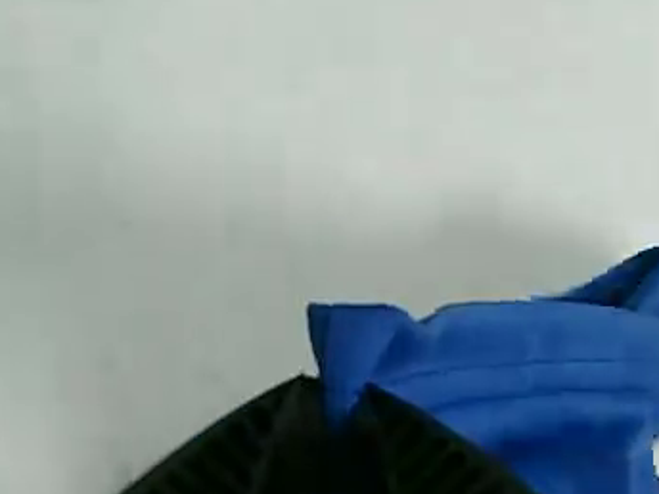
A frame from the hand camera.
Question: depth from camera for the spot at (209,219)
In mm, please.
Answer: about 314 mm

Question: How far is it from the spot at (83,236) over to the spot at (347,230) in mm?
Answer: about 94 mm

Question: What distance separates the spot at (83,236) from the camera in mm?
Answer: about 314 mm

